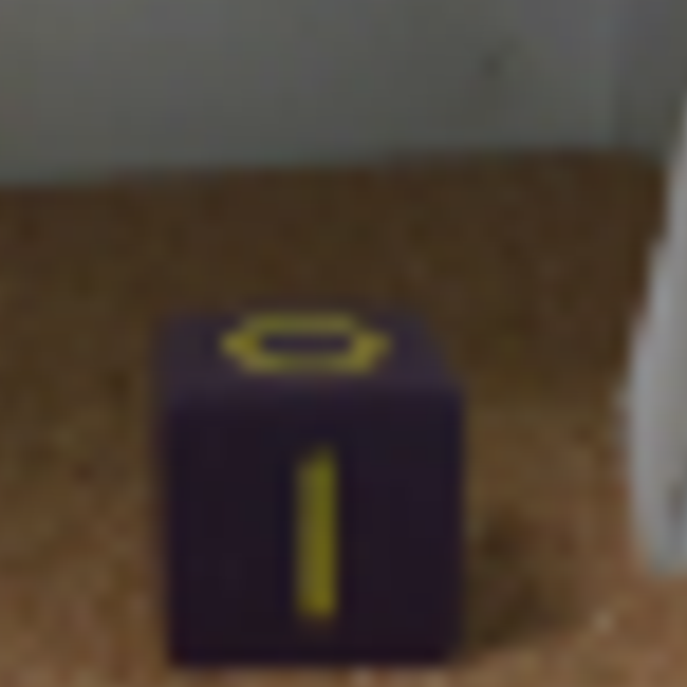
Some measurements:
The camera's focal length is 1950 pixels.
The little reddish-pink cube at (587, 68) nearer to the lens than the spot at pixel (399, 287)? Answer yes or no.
No little reddish-pink cube in view.
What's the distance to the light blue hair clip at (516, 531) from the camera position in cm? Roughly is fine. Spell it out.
Not in view.
From the camera's point of view, which is nearer: the spot at pixel (343, 324) or the spot at pixel (176, 83)?
The spot at pixel (343, 324).
Point to the purple block.
(343, 492)
